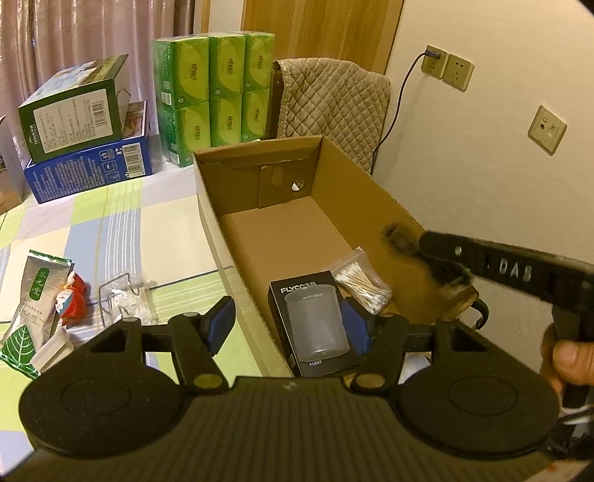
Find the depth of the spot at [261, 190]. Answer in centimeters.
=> Around 45.2 cm.
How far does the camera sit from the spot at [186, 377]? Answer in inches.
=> Around 2.4 in.
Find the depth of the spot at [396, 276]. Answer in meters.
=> Around 0.358 m.
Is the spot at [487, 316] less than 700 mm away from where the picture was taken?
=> Yes.
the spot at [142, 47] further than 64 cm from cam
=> Yes.
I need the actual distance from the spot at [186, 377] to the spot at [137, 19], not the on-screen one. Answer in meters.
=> Around 1.511 m.
